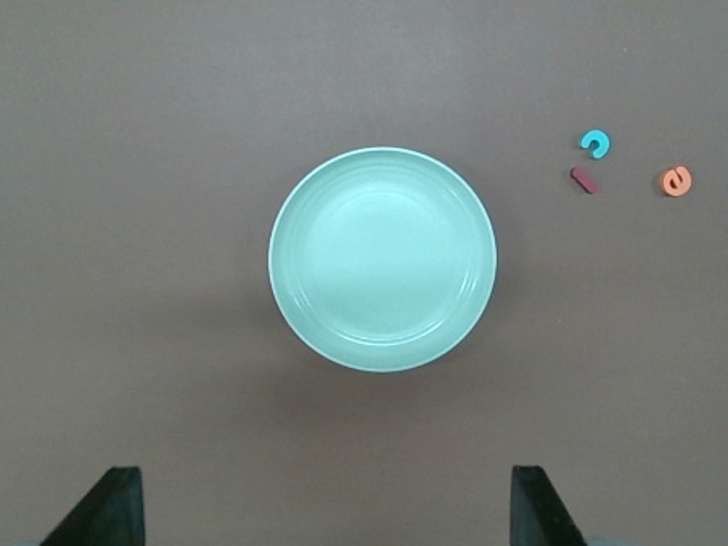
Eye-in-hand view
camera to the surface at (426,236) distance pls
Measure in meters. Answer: The surface at (426,236) sits about 0.555 meters away.
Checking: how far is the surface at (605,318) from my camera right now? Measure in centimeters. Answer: Roughly 57.7 centimeters from the viewpoint.
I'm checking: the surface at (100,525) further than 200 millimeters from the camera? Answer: No.
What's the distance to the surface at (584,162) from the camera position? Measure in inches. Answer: I'd estimate 21.7 inches.
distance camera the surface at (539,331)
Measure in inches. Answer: Its depth is about 22.8 inches.
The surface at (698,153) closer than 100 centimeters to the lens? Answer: Yes.
